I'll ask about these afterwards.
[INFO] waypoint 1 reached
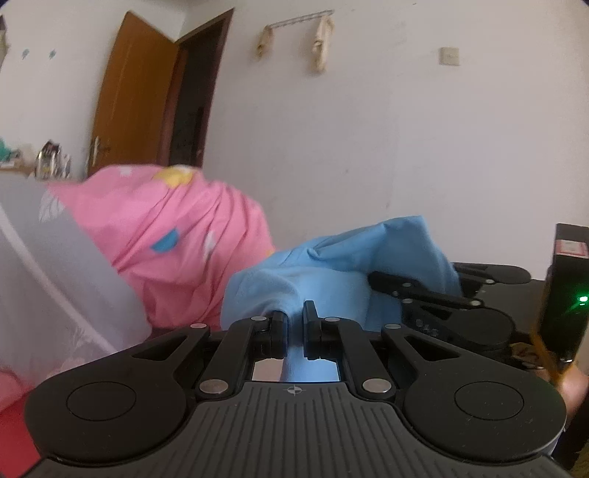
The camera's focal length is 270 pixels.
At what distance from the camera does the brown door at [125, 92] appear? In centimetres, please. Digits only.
153.3
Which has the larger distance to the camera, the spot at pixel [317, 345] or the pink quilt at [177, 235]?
pink quilt at [177, 235]
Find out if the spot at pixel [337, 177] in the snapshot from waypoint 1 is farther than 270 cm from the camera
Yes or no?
No
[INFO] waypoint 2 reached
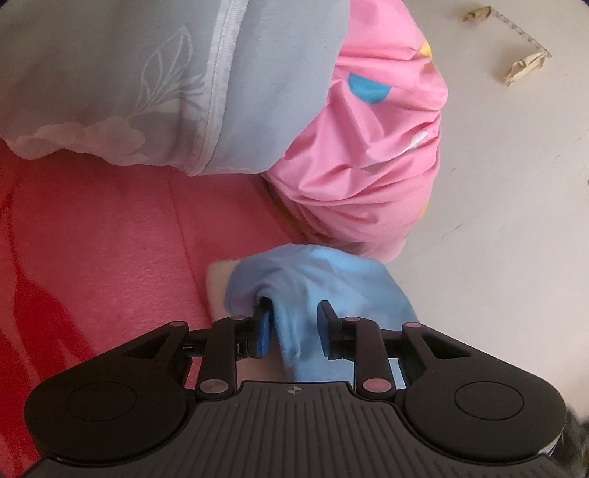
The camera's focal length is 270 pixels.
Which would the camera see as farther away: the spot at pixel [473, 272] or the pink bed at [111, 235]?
spot at pixel [473, 272]
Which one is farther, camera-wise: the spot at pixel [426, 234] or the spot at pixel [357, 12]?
spot at pixel [426, 234]
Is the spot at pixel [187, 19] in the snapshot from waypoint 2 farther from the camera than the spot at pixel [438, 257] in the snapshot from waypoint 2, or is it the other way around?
spot at pixel [438, 257] in the snapshot from waypoint 2
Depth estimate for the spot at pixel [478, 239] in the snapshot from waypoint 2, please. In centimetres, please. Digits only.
82.4
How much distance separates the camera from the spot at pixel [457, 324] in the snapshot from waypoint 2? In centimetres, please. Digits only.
83.7
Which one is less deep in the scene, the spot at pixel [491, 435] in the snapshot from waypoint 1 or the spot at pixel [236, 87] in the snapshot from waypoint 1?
spot at pixel [491, 435] in the snapshot from waypoint 1
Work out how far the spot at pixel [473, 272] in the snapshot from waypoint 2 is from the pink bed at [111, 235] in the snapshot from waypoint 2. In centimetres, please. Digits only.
102.2
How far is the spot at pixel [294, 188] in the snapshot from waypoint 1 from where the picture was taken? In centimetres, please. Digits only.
122.6
